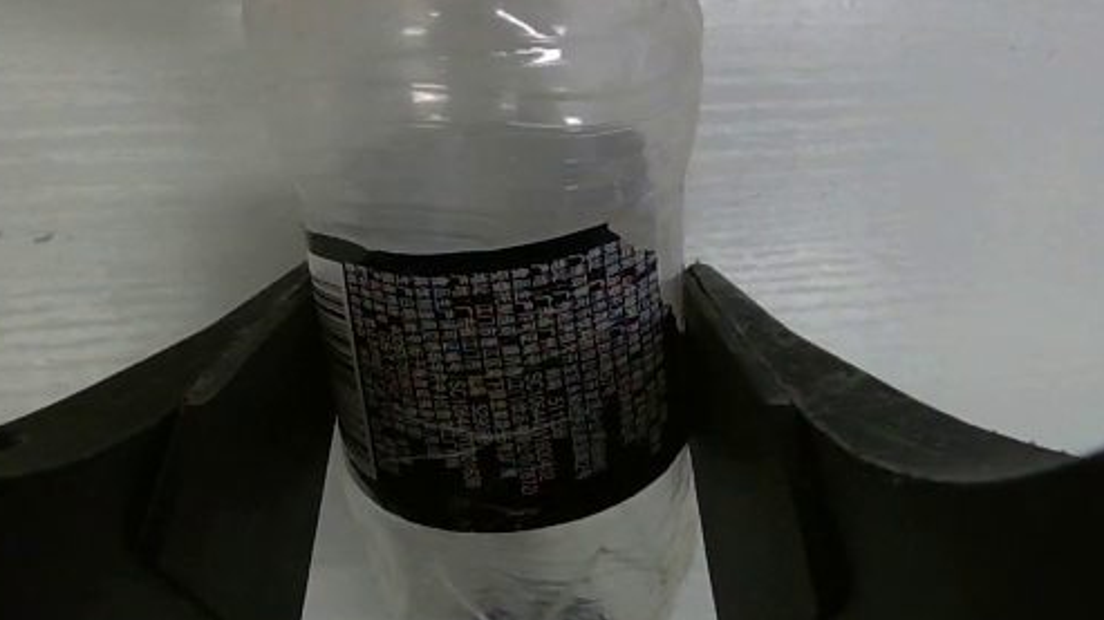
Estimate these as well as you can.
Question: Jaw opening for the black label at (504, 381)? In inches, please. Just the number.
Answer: 1.9

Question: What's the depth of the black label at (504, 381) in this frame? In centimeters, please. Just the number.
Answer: 11.2

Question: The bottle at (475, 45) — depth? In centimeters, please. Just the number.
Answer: 10.9

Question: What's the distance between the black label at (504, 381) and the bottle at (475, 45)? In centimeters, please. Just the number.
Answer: 4.3

